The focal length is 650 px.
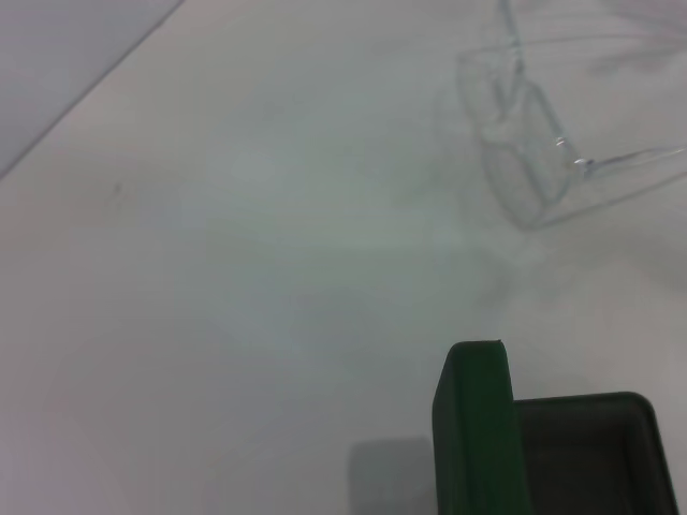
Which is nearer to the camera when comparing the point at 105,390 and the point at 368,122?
the point at 105,390

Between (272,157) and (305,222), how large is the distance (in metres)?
0.052

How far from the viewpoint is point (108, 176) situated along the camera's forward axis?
1.297ft

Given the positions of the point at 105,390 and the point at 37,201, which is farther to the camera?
the point at 37,201

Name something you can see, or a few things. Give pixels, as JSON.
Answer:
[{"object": "dark lined tray", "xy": [586, 452]}]

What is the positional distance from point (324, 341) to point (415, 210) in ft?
0.301

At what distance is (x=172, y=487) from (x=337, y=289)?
0.123 m

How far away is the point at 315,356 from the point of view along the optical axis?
0.322 m

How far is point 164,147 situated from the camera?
0.403m

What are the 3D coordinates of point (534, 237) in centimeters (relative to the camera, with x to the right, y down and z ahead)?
(10.5, -1.3, 34.8)

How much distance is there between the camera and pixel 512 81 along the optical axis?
1.347ft

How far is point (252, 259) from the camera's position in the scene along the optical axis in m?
0.355

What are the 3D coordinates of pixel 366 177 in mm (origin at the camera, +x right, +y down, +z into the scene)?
(17, -48, 376)

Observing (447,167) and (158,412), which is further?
(447,167)

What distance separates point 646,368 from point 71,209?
31.8 centimetres

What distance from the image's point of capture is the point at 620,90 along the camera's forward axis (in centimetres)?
39.9

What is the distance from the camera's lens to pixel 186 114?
16.34 inches

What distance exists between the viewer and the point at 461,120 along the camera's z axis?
1.295 ft
